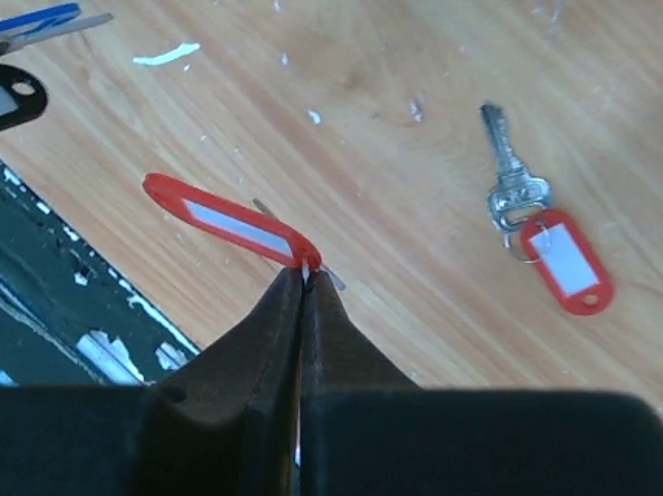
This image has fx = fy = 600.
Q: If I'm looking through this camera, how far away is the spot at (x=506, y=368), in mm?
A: Approximately 269 mm.
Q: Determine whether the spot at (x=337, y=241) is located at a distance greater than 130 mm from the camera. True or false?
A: True.
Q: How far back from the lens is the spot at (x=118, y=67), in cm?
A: Approximately 26.5 cm.
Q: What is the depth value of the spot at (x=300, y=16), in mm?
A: Approximately 232 mm.
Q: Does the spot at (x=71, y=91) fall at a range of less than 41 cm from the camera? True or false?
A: True.
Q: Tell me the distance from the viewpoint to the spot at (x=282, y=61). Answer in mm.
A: Approximately 242 mm.
